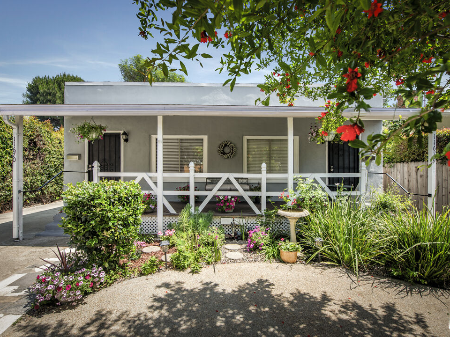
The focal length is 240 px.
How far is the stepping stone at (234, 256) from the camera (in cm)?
436.3
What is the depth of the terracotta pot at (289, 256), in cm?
406.2
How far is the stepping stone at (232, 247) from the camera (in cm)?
479.3
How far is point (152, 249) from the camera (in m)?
4.613
